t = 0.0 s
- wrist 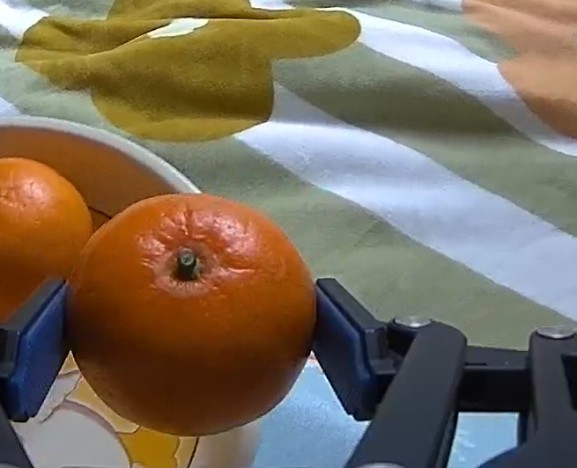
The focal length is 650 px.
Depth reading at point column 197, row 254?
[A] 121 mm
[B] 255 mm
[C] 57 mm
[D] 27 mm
[A]
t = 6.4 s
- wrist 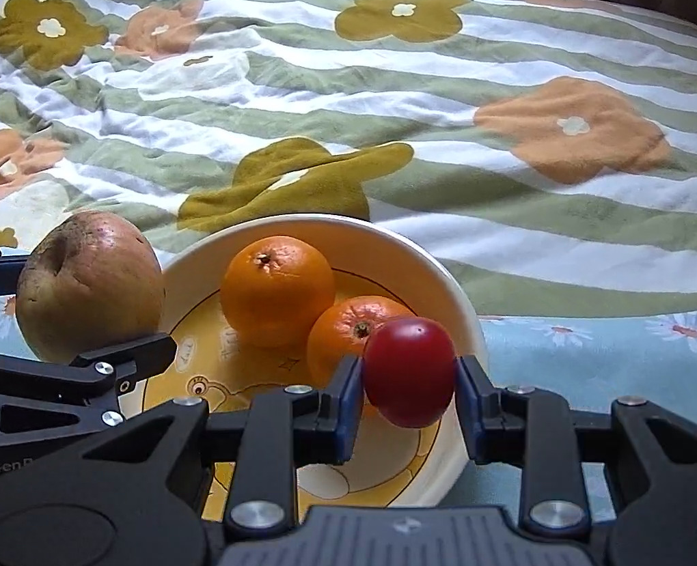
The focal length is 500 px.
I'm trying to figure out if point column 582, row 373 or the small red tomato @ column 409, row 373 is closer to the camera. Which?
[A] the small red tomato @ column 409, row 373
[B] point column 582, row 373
[A]
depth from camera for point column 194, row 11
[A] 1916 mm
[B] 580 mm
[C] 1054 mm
[C]
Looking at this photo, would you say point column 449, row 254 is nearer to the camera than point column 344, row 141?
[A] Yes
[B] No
[A]
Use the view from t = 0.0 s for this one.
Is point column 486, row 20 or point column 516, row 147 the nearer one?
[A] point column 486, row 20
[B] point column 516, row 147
[B]
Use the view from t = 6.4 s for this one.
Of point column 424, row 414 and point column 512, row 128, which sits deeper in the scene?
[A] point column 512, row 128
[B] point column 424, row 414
[A]
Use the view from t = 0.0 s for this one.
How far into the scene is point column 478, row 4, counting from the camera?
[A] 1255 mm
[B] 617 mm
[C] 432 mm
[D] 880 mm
[B]
